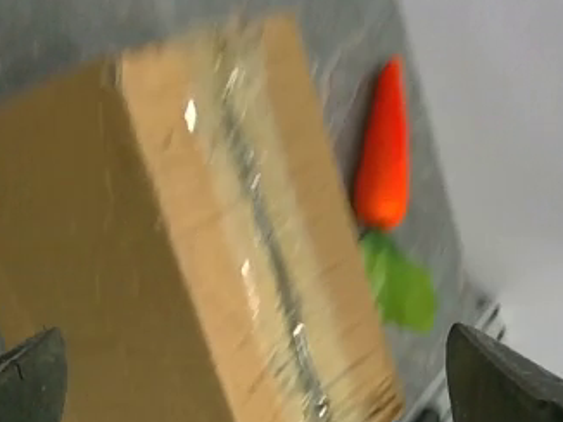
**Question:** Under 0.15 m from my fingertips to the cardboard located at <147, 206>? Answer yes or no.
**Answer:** yes

